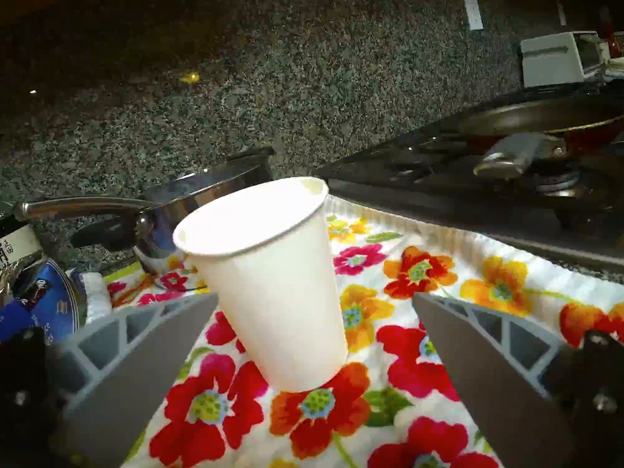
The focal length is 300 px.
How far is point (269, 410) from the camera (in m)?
0.161
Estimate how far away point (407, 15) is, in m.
0.715
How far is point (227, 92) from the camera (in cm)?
54.9
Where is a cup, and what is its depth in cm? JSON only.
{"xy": [274, 284], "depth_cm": 13.2}
